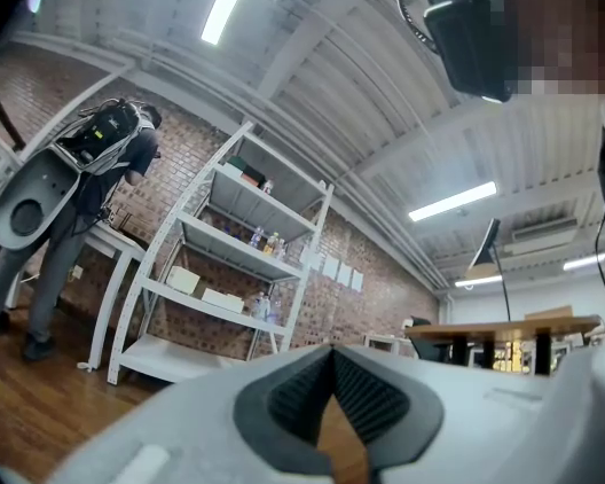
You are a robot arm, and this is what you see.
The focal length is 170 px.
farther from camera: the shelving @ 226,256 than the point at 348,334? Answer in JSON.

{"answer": false}

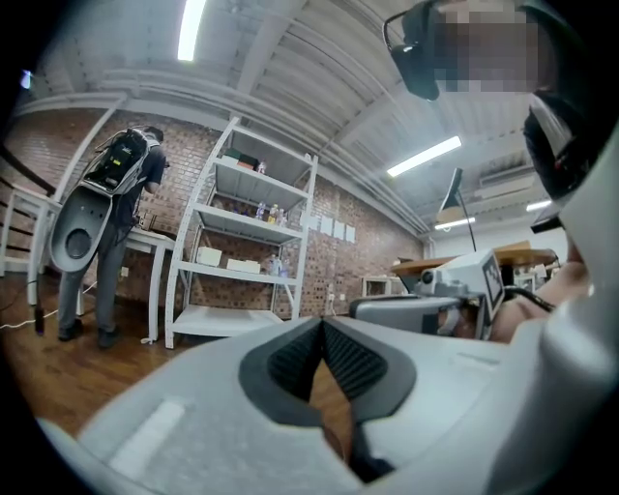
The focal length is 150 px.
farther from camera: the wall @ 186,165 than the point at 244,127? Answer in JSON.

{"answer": false}

